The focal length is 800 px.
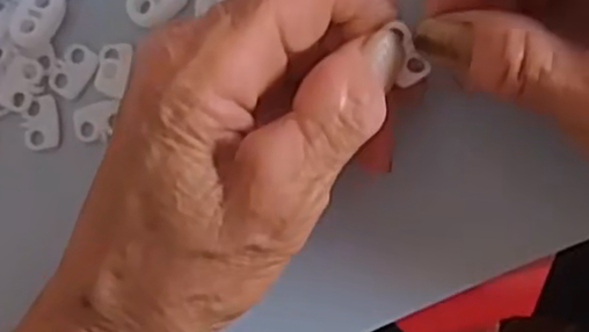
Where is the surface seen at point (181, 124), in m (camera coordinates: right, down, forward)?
(-0.027, -0.010, 0.190)

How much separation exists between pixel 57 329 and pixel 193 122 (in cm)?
6.5

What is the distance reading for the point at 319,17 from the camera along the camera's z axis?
20.3cm

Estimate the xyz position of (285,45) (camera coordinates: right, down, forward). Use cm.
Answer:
(-0.2, -3.0, 20.0)

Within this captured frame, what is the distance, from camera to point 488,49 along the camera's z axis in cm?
19.5

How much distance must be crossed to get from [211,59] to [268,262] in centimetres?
5.1

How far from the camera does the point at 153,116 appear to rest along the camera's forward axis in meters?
0.192

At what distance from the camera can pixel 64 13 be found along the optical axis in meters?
0.269

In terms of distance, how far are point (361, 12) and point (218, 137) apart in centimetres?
5.0

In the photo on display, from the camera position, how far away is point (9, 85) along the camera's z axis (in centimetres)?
27.1

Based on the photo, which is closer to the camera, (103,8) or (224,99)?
(224,99)

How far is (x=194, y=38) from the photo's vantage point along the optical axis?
0.630 feet

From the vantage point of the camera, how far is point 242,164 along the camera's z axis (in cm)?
19.4

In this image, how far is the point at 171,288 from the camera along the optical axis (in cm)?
19.5

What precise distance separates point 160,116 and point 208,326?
0.054 metres

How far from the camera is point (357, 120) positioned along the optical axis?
195mm

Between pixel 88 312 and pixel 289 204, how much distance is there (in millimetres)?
59

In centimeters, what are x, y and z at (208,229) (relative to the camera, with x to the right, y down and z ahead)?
(-2.0, 1.5, 19.0)

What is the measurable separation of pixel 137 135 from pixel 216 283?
0.041 metres

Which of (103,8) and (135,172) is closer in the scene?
(135,172)
